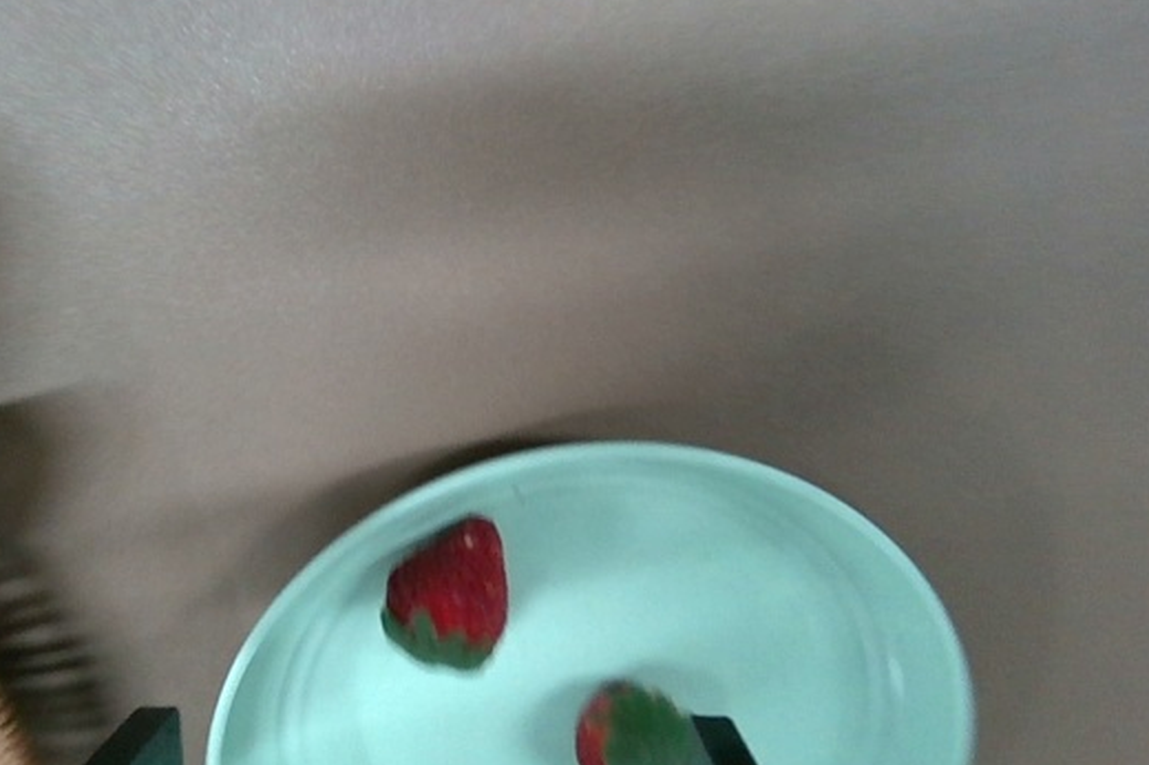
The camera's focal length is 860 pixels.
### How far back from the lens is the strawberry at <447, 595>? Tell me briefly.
The strawberry at <447, 595> sits 19.9 centimeters from the camera.

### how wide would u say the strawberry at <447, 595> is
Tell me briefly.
The estimated width of the strawberry at <447, 595> is 2.8 centimeters.

